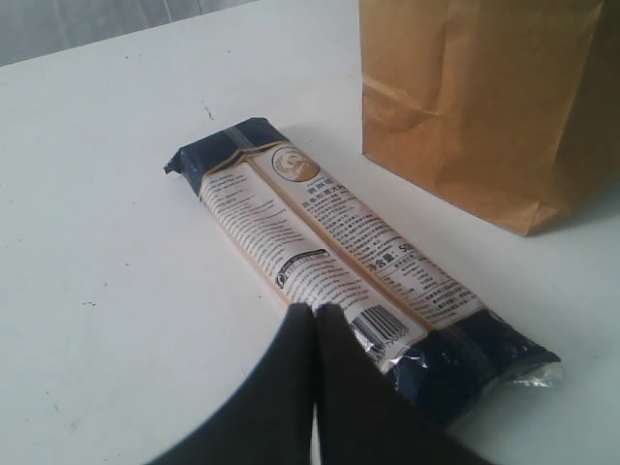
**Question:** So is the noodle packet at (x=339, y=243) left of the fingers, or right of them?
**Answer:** right

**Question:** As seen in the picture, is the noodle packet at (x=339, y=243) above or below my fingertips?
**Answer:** above

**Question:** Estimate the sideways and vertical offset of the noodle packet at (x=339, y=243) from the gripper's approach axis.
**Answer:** 1.6 cm right, 4.3 cm down

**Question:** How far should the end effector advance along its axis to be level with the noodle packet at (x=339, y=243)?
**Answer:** 15.2 cm

